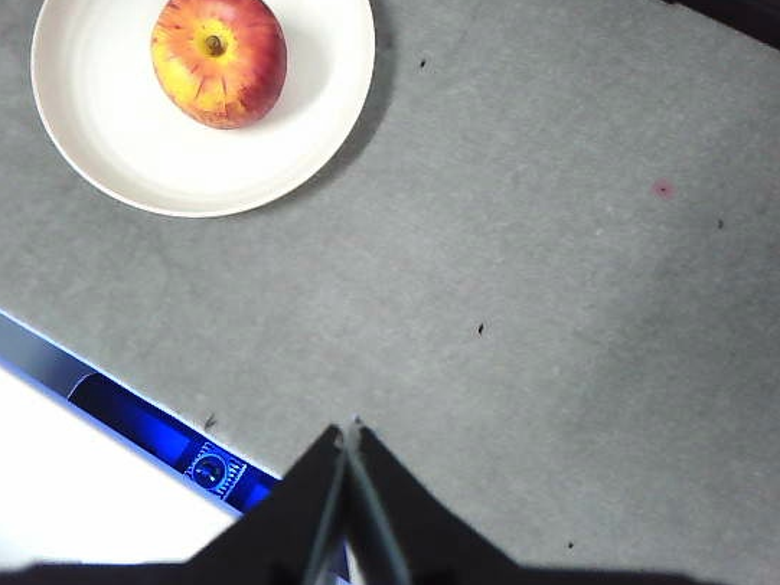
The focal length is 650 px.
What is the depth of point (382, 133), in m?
0.389
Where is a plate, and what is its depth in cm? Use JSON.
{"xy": [114, 127], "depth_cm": 39.2}
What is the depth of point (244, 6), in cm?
33.3
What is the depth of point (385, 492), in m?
0.099
